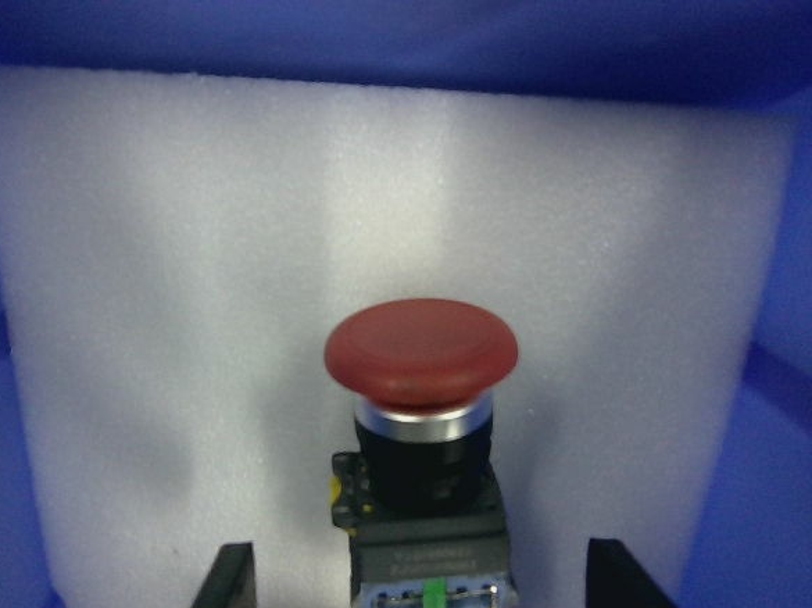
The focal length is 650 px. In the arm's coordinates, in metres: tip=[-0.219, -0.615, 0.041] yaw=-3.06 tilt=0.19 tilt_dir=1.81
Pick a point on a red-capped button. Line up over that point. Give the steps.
Red-capped button: pixel (421, 417)
Spot straight below the gripper: (418, 565)
Gap right in the image ≈ -0.002 m
Gap up in the image ≈ 0.049 m
Image right, in the arm's axes = (cos(yaw), sin(yaw)) = (cos(-3.06), sin(-3.06)) = (-0.997, -0.082)
Image up, in the arm's axes = (-sin(yaw), cos(yaw)) = (0.082, -0.997)
Move = gap right * image right + gap up * image up = -0.002 * (-0.997, -0.082) + 0.049 * (0.082, -0.997) = (0.006, -0.049) m
Goal = tip + move = (-0.219, -0.615) + (0.006, -0.049) = (-0.213, -0.664) m
Length of the move = sqrt(0.006^2 + (-0.049)^2) = 0.049 m
Lined up already (within 0.02 m)? 0.049 >= 0.02, so no
